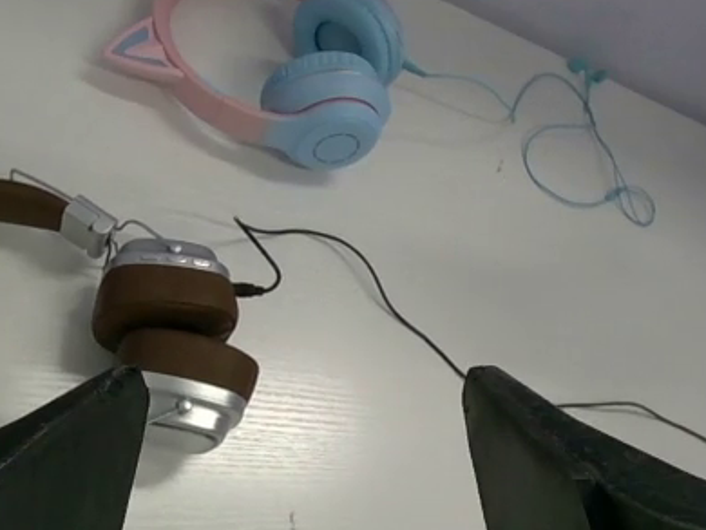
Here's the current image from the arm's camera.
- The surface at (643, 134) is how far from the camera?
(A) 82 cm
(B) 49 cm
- A
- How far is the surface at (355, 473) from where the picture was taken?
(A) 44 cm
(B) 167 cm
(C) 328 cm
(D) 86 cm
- A
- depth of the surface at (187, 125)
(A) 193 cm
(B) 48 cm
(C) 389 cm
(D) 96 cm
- B
